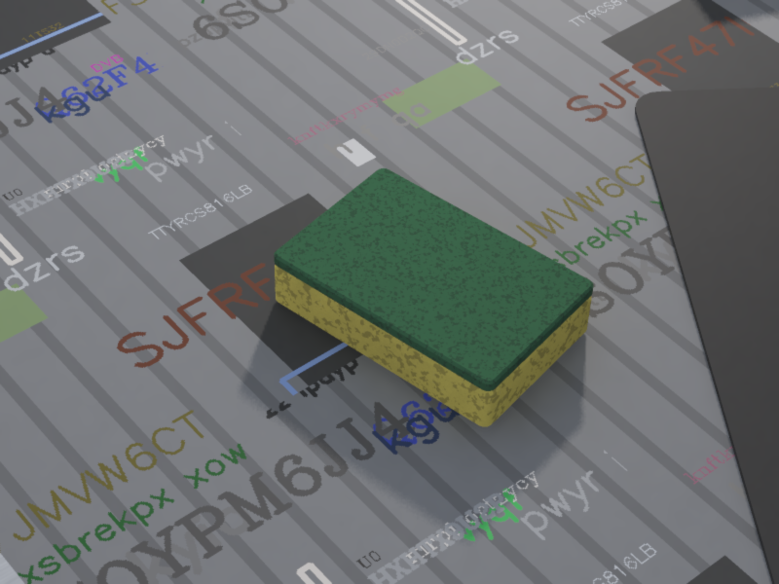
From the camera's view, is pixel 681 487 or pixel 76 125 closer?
pixel 681 487

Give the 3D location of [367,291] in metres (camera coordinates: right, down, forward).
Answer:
(-0.009, 0.000, 0.679)

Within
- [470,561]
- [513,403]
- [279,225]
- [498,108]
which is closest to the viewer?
[470,561]

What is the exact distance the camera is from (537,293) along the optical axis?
681 millimetres

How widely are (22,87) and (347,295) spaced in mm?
227

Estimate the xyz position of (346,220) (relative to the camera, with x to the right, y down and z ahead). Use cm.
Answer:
(-1.8, -3.0, 70.8)

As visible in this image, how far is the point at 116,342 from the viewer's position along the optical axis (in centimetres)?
69.5

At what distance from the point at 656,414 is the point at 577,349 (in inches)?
1.74

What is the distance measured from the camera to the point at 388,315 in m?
0.67

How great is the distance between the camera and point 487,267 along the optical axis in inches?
27.19

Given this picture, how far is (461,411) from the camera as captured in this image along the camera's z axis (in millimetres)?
668

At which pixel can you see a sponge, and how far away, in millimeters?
(433, 294), 679 millimeters

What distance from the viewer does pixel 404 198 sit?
719mm

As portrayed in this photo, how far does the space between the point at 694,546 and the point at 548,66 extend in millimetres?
287

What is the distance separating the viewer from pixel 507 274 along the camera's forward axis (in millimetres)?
688

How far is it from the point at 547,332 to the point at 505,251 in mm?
46

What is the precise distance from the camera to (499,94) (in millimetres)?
813

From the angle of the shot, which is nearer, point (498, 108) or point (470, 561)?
point (470, 561)
